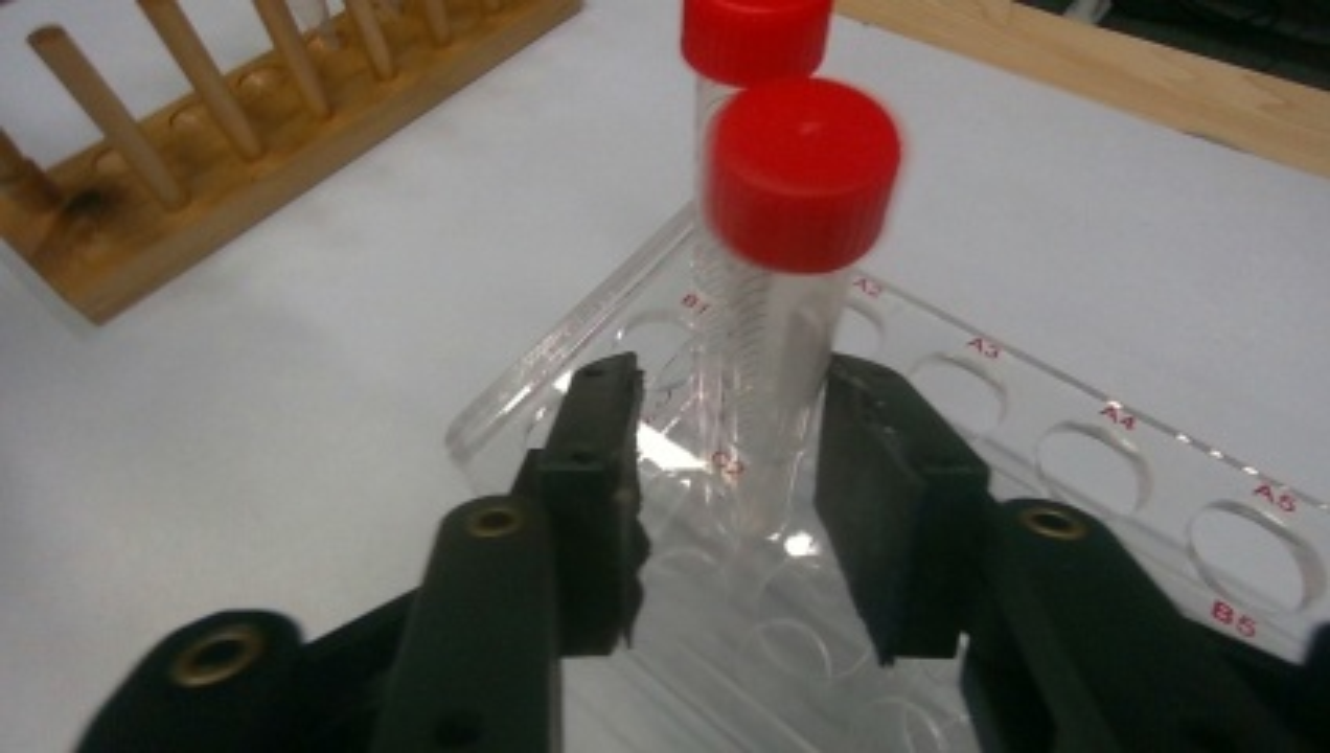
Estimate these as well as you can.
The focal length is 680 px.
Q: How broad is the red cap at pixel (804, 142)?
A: 20 mm
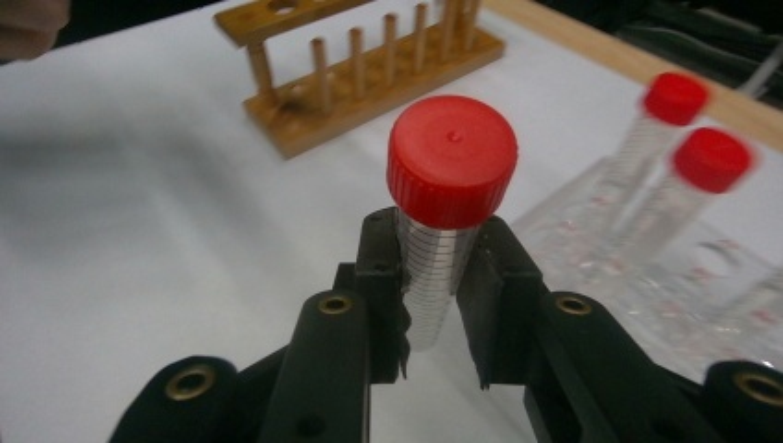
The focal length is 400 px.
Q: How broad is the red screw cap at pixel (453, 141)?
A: 17 mm
